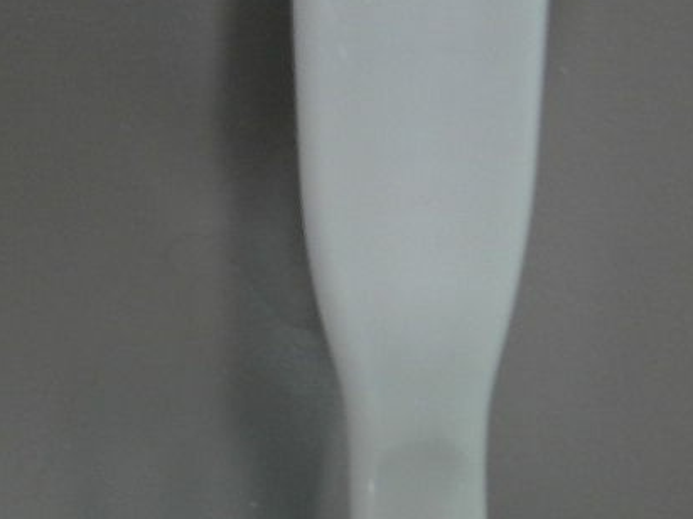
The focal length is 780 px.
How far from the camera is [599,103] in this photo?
0.254 m

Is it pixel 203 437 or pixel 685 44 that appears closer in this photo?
pixel 685 44

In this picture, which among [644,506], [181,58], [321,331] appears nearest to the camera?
[181,58]

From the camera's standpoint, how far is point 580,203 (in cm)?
26.4

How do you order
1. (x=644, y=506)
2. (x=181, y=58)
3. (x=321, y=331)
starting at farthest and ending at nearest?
(x=644, y=506), (x=321, y=331), (x=181, y=58)

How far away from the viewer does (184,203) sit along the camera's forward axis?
0.838 feet

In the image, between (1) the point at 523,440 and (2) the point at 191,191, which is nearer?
(2) the point at 191,191

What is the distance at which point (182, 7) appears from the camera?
0.237 m

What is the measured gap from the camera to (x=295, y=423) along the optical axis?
28.2cm

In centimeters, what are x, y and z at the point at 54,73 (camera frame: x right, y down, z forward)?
(-8.8, -5.6, 24.1)

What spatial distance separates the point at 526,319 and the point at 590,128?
0.068 m

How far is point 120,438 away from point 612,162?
197 mm

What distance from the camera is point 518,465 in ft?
0.963

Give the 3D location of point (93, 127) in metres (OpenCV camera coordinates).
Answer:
(-0.079, -0.041, 0.247)

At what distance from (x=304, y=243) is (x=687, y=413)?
0.159m

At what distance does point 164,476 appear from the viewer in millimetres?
286

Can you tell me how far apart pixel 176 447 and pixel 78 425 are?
0.036 m

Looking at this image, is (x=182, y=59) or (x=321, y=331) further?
(x=321, y=331)

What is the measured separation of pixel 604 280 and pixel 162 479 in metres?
0.176

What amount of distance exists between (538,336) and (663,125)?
0.082 metres

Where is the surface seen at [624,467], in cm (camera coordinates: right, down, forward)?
(10.8, 8.1, 29.7)

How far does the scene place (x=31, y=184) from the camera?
0.823 feet

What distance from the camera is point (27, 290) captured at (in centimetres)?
26.2
